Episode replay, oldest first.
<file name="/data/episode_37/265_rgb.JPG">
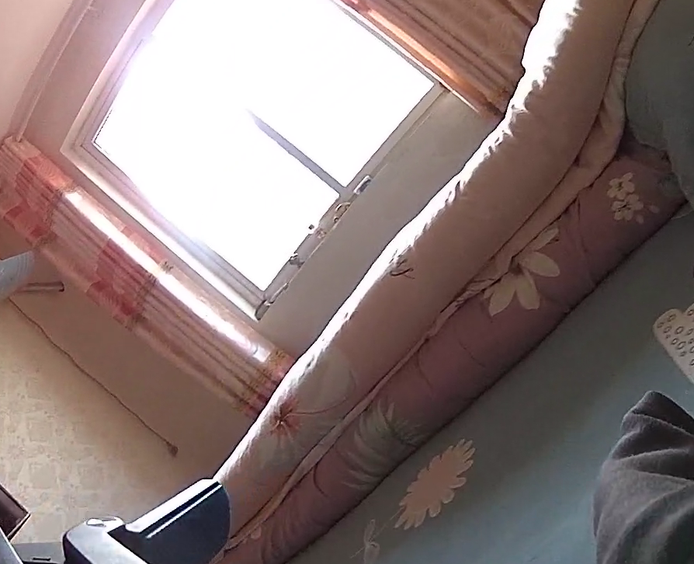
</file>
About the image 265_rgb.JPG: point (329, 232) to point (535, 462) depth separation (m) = 2.0
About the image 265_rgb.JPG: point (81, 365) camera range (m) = 2.7
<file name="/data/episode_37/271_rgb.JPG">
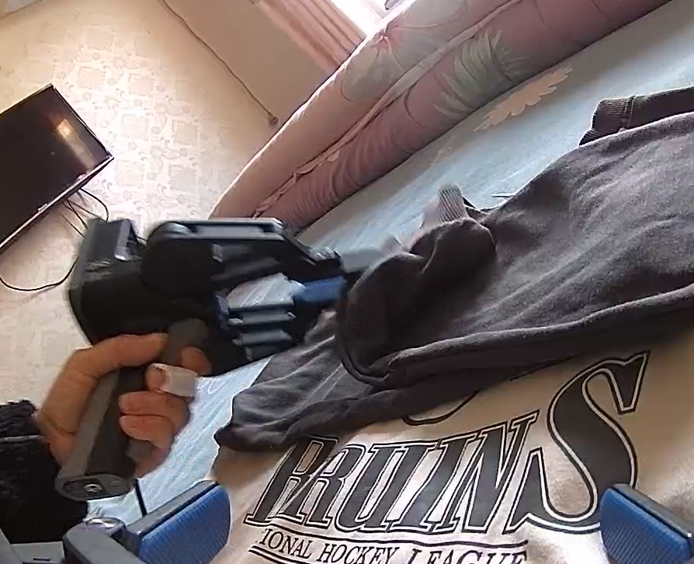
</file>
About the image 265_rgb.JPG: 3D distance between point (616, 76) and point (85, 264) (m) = 2.7
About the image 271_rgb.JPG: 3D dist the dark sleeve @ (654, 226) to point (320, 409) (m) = 0.2
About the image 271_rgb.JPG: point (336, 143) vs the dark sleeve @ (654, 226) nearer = dark sleeve @ (654, 226)
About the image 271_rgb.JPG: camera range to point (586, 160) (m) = 0.3
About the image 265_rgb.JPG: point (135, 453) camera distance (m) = 2.5
